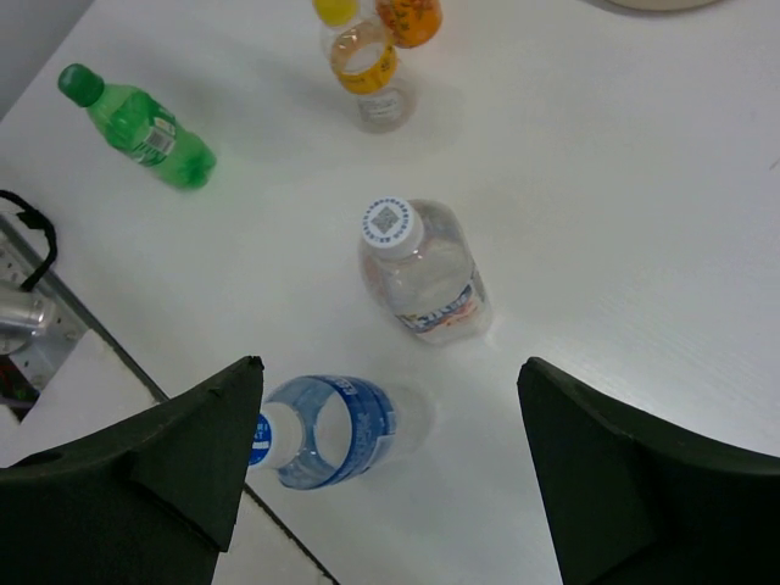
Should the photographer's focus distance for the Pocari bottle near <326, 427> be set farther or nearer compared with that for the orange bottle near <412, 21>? nearer
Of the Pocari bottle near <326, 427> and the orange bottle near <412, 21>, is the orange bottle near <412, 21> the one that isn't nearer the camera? yes
